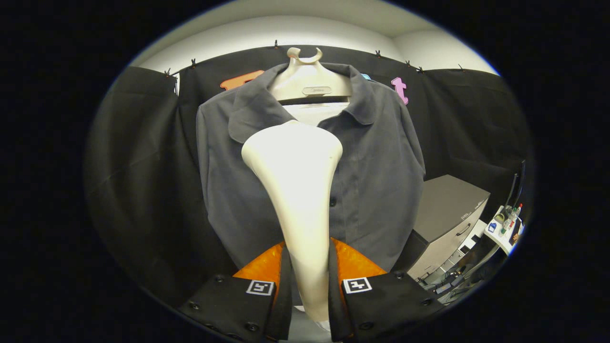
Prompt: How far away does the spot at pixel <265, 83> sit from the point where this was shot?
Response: Maybe 19.5 cm.

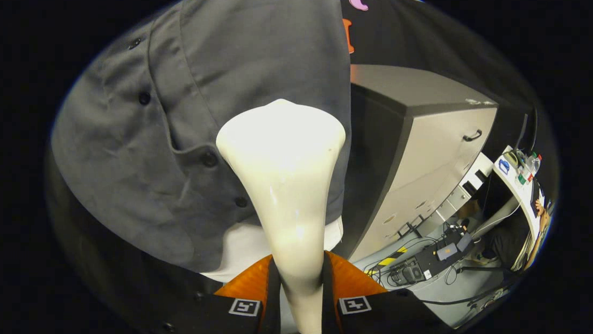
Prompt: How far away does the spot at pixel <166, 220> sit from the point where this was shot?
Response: Maybe 17.2 cm.

